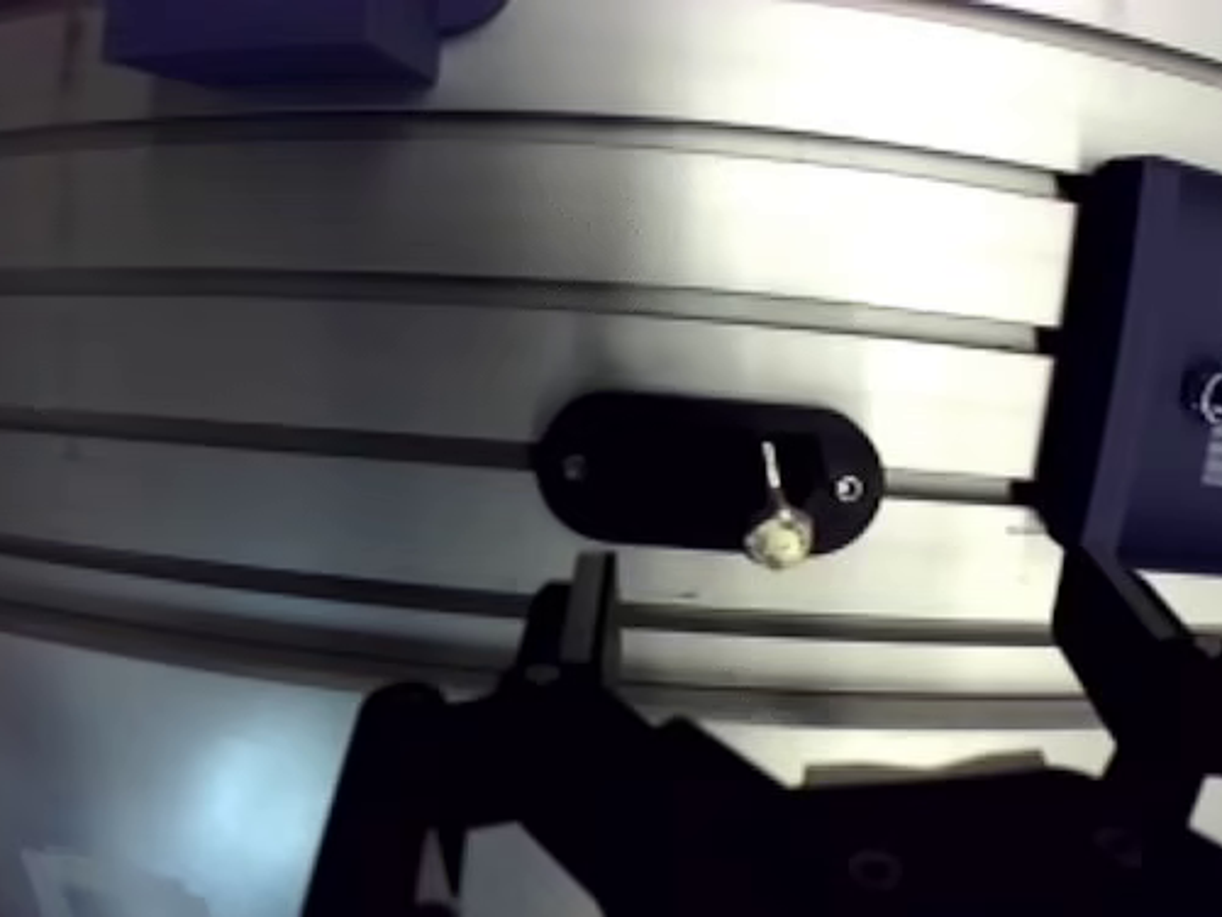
[request] Length of the black oval plate (longest side)?
[reply] 10.6cm.
[request] Grasp planning: width of the black oval plate?
[reply] 4.5cm.
[request] the depth at the black oval plate?
[reply] 27.6cm.
[request] Where along the depth axis is the counter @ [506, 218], counting from the camera?
[reply] 26.7cm.
